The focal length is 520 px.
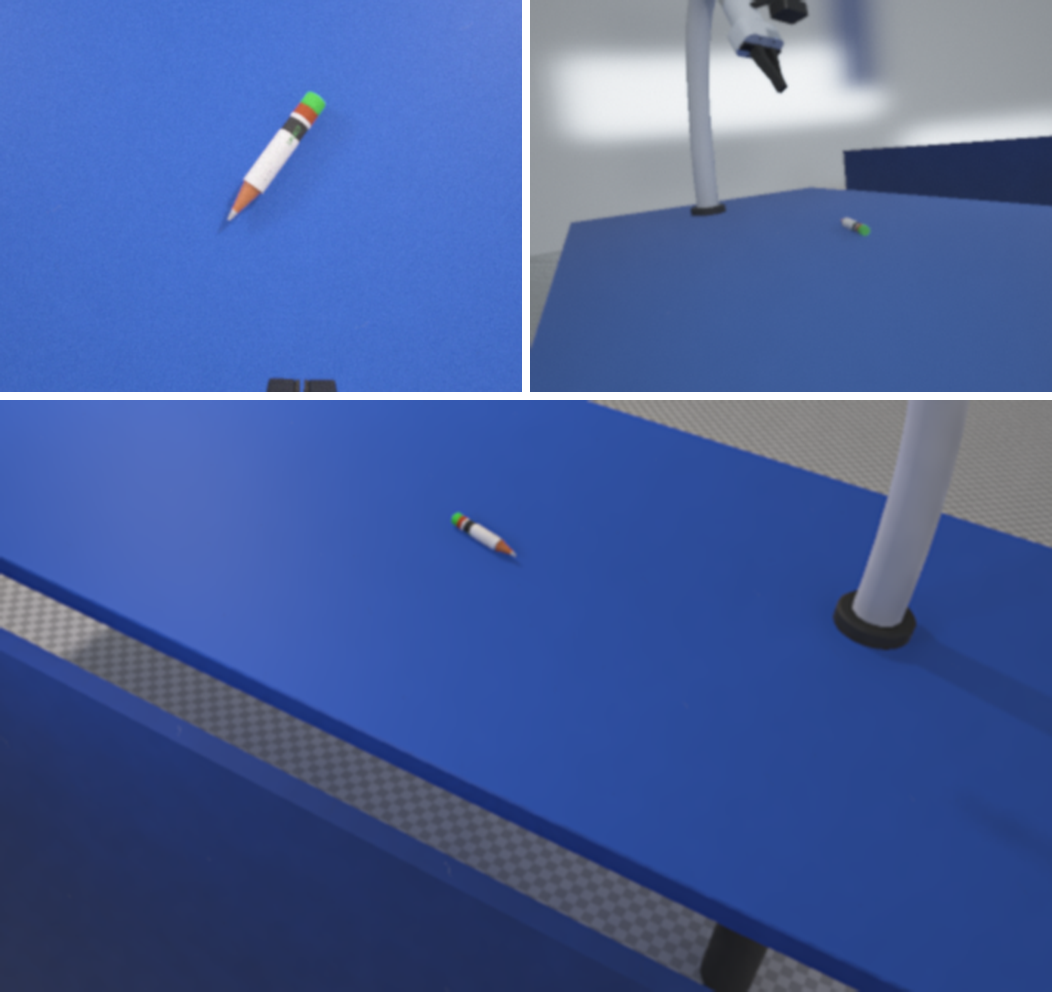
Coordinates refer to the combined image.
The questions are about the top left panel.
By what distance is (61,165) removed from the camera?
0.38 metres

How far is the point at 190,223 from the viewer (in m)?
0.37

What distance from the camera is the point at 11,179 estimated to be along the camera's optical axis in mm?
381

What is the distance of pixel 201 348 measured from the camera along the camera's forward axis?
35.3cm

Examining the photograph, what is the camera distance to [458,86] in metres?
0.37

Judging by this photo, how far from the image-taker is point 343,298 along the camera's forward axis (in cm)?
35.3

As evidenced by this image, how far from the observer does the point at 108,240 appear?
0.37 m

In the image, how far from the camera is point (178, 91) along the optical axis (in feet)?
1.26

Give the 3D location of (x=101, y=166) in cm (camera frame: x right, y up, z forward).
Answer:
(-11.4, 2.1, 37.9)

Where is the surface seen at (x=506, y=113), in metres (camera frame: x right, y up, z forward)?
(0.178, 0.060, 0.369)

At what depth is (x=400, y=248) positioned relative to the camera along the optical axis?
35.7 cm
